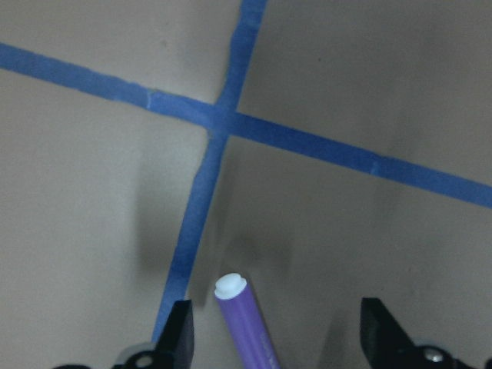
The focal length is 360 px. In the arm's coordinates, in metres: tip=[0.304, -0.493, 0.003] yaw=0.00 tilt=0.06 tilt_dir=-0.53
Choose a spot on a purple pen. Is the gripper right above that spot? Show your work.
Purple pen: at (247, 326)
Going straight down, the gripper lands at: (272, 301)
Error right in the image ≈ -0.012 m
Error up in the image ≈ -0.007 m
Image right, in the arm's axes = (cos(yaw), sin(yaw)) = (cos(0.00), sin(0.00)) = (1.000, 0.000)
Image up, in the arm's axes = (-sin(yaw), cos(yaw)) = (0.000, 1.000)
Move = error right × image right + error up × image up = -0.012 × (1.000, 0.000) + (-0.007) × (0.000, 1.000) = (-0.012, -0.007) m
Target = tip + move = (0.304, -0.493) + (-0.012, -0.007) = (0.292, -0.500) m
Length of the move = √((-0.012)² + (-0.007)²) = 0.014 m
Lined up (within 0.02 m)? 0.014 < 0.02, so yes
